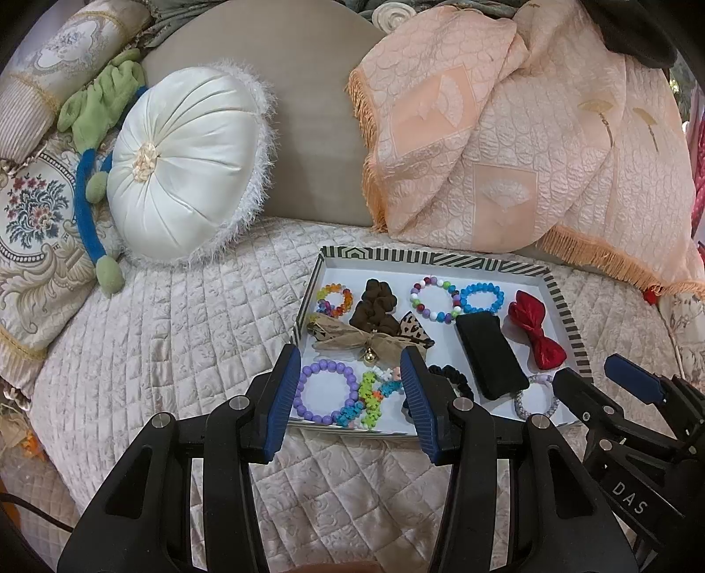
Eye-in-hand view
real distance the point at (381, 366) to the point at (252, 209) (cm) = 28.0
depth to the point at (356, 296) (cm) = 33.6
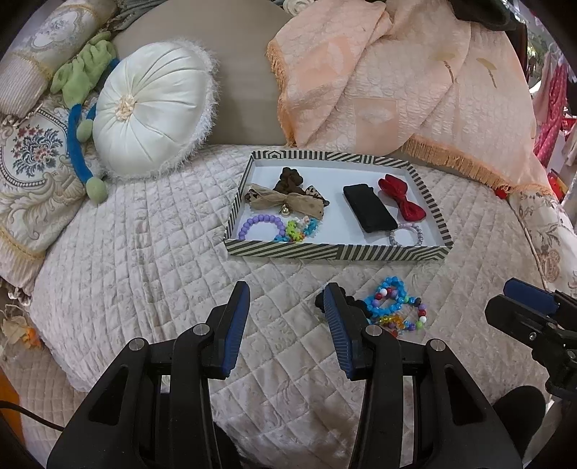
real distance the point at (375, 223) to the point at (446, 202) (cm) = 22.1
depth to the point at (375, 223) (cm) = 30.1
